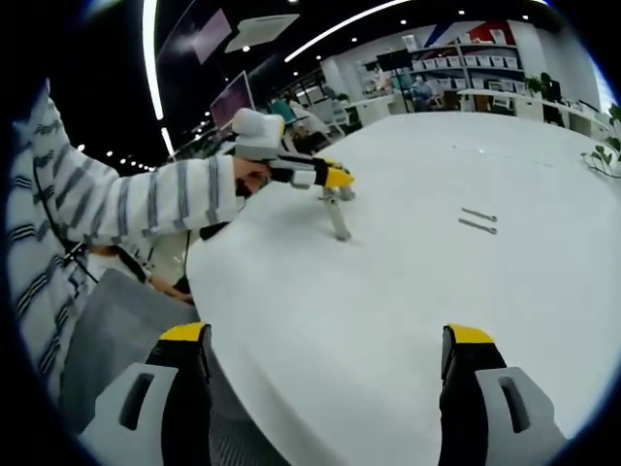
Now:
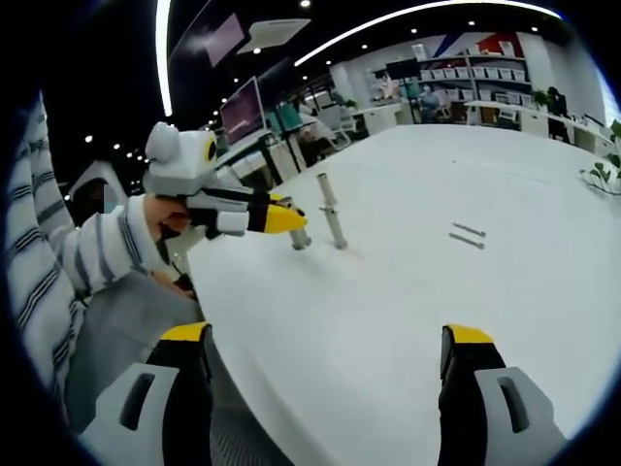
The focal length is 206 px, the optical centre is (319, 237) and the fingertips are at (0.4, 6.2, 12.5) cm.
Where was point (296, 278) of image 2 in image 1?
[298, 273]
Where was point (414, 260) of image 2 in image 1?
[424, 249]
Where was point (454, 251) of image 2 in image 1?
[463, 238]
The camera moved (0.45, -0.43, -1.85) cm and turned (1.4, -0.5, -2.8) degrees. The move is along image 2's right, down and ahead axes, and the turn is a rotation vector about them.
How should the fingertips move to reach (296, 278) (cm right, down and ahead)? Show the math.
Match in image 1: (298, 273)
Lens distortion: small
With the camera's turn undone = (298, 273) rotated by (-1.4, 0.5, 2.8) degrees = (298, 277)
Disparity in x = 298 - 296 = 2 px, too small to triangulate
Depth ~ 26.9 cm
Right of the camera = (x - centre x) * depth / focal length = (296 - 319) * 26.9 / 206 = -3.0 cm
Down from the camera = (y - centre y) * depth / focal length = (278 - 237) * 26.9 / 206 = 5.4 cm
From the fingertips = (right, down, depth) - fingertips = (-3.0, 5.4, 26.9) - (0.4, 6.2, 12.5) = (-3.4, -0.8, 14.4) cm
Between the fingers? no
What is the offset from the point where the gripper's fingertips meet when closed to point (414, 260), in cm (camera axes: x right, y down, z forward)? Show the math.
Match in image 1: (424, 249)
Lens distortion: too large to triangulate
Depth ~ 22.3 cm
Right of the camera ~ 11.1 cm
Down from the camera ~ 2.7 cm
From the fingertips = (right, down, depth) - fingertips = (11.1, 2.7, 22.3) - (0.4, 6.2, 12.5) = (10.7, -3.5, 9.8) cm
Between the fingers? no
